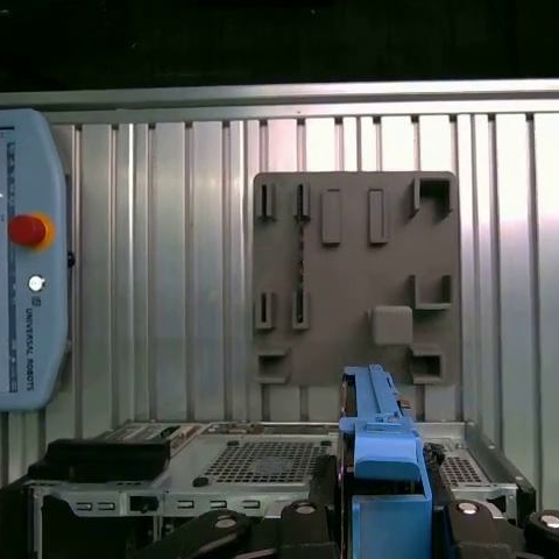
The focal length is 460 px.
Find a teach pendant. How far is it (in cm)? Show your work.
Location: (18, 256)
Edge pixels: (22, 110), (22, 410)
Apparent span = 410 − 110 = 300 px
Real span ≈ 29.1 cm
Distance = focal length × real span / apparent span = 460 × 29.1 / 300 = 44.6 cm
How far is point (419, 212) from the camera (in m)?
0.467
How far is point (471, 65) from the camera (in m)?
1.289
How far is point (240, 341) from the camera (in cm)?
47.5
